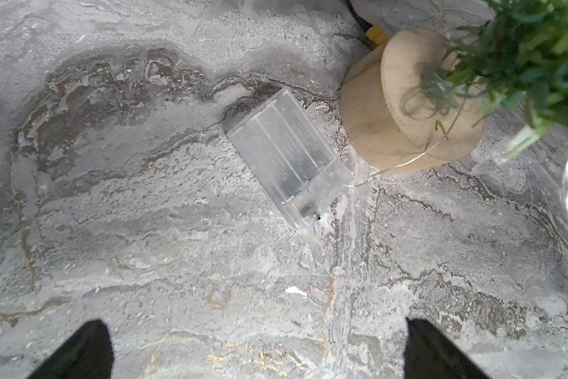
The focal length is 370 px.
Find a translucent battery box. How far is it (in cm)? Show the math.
Pixel: (295, 163)
Edges: (255, 109), (328, 209)
Span in pixels = √((328 − 255)² + (209 − 109)²) = 124 px
Physical span ≈ 7.7 cm
Distance = focal length × physical span ÷ span in pixels = 370 × 7.7 ÷ 124 = 23.0 cm
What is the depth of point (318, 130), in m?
0.249
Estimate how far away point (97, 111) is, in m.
0.218
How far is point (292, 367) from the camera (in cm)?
22.1
